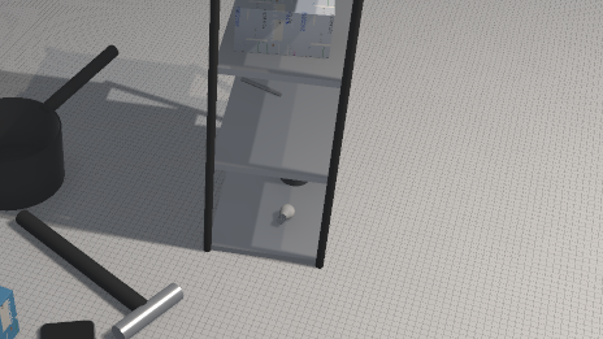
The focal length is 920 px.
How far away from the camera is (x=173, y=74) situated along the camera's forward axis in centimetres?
169.5

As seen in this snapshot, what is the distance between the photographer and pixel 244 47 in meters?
1.18

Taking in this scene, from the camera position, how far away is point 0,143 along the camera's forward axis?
1480 mm

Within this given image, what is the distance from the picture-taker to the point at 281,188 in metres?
1.45

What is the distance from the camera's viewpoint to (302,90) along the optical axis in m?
1.40

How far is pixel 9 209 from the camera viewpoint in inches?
53.93

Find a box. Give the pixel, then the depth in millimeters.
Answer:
(285, 18), 1149 millimeters

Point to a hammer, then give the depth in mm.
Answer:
(105, 279), 1247 mm

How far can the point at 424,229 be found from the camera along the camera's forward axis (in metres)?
1.43

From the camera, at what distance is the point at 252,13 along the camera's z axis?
1.15 m
